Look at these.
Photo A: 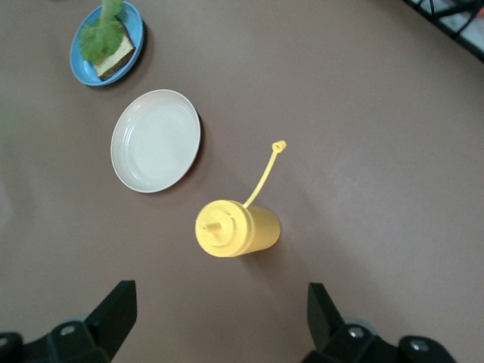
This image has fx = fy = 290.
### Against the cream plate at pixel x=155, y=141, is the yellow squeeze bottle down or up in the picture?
Down

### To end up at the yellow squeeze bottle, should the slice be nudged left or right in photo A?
Right

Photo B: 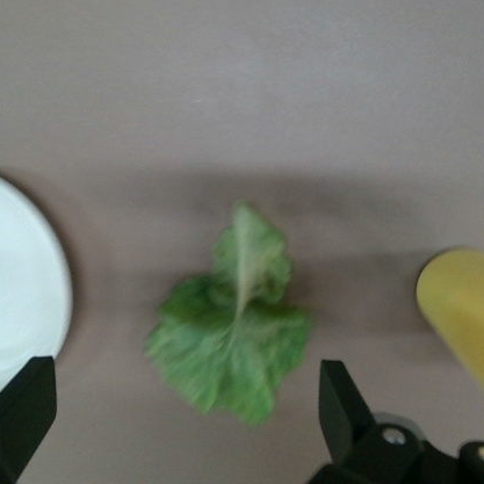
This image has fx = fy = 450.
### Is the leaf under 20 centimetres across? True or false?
True

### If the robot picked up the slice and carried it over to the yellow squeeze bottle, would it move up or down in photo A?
Down

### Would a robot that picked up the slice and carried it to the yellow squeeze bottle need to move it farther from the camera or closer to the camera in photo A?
Closer

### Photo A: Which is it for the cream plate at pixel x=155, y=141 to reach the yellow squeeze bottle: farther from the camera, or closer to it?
Closer

